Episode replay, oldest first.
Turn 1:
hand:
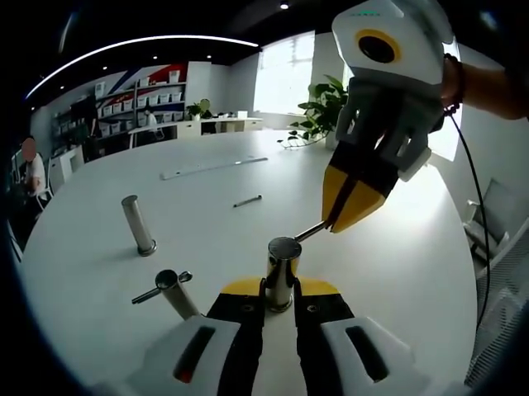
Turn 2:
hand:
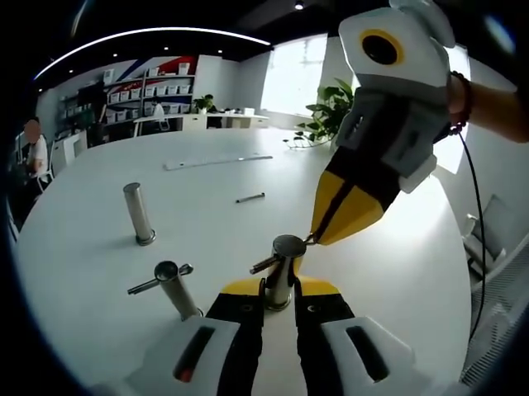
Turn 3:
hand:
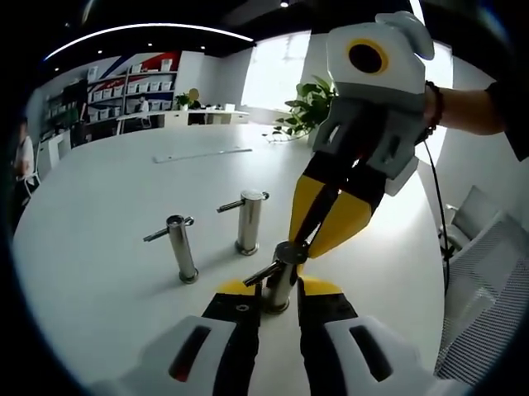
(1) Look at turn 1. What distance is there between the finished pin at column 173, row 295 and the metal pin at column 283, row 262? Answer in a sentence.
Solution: Going straight from the finished pin at column 173, row 295 to the metal pin at column 283, row 262 covers 6.4 cm.
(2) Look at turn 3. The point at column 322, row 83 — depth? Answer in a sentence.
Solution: The camera is separated from the point at column 322, row 83 by 66.4 cm.
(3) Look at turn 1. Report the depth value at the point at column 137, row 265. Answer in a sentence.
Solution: Along the camera's viewing axis, the point at column 137, row 265 is 13.2 cm out.
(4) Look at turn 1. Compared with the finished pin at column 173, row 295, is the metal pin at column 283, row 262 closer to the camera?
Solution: No
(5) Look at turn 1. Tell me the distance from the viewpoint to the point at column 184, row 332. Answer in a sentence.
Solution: The distance between the lens and the point at column 184, row 332 is 4.5 cm.
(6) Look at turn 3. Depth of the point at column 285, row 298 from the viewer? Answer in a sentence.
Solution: The point at column 285, row 298 sits 11.5 cm from the camera.
